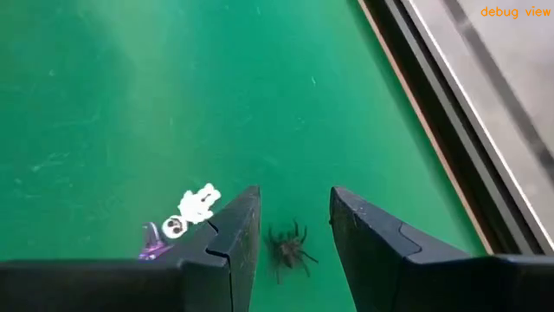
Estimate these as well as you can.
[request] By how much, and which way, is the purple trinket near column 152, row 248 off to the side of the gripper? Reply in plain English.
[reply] 7.9 centimeters left to line up with the purple trinket near column 152, row 248.
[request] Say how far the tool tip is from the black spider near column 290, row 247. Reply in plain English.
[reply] It's 6.5 centimeters.
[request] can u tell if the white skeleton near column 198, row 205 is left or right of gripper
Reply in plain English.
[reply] Should be left.
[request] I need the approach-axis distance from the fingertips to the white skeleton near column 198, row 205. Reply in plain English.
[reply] Roughly 4.5 centimeters.
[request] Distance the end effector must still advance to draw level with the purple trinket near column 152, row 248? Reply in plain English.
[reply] Around 3.2 centimeters forward.
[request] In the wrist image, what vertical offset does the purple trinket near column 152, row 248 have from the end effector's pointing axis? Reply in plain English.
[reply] Estimate: 4.8 centimeters down.
